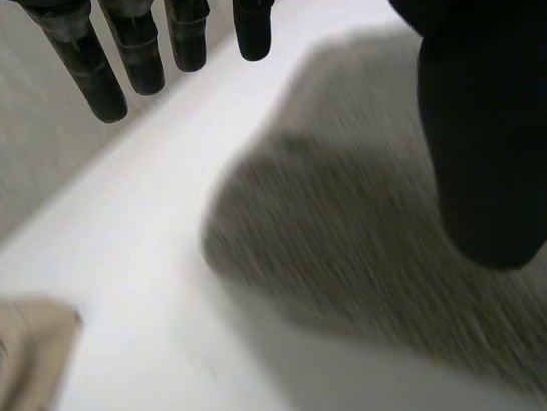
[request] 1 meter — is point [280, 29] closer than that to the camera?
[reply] yes
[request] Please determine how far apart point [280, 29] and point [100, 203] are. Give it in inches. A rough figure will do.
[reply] Somewhere around 13 inches.
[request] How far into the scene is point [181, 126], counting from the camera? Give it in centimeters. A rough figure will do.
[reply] Its depth is about 49 centimeters.
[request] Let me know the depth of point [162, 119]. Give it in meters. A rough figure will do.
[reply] About 0.57 meters.
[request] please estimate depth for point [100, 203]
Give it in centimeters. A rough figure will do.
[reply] The camera is 45 centimeters from point [100, 203].
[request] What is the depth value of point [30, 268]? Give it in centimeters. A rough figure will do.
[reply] Looks like 43 centimeters.
